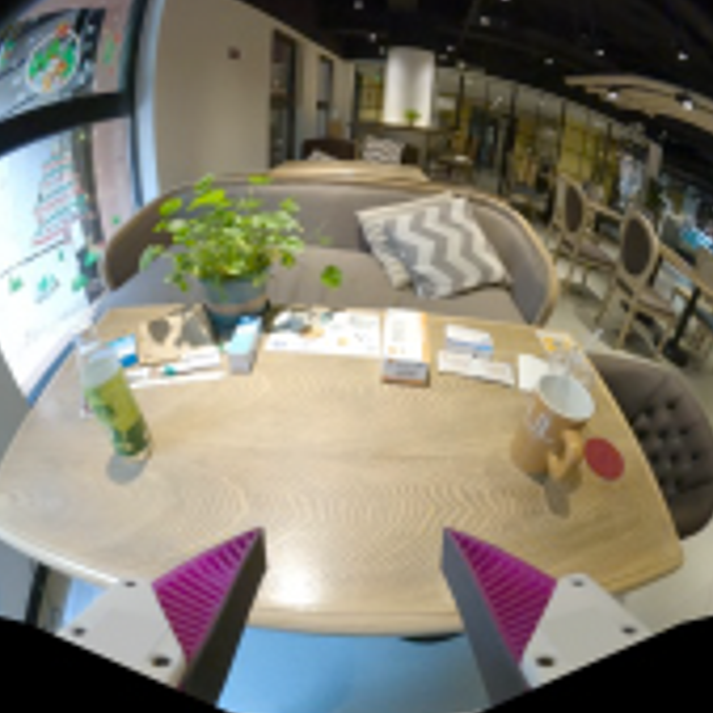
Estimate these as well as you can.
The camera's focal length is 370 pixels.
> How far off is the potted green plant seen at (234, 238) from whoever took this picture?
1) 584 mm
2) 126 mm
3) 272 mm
1
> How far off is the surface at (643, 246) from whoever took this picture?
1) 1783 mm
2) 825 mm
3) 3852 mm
1
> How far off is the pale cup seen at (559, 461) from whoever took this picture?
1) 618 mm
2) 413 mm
2
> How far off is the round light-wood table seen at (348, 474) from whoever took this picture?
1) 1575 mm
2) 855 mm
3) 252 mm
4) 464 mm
4
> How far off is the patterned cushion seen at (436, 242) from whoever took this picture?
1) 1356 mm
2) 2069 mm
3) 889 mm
1
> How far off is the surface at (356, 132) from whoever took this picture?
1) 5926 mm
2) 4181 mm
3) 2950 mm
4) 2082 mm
2
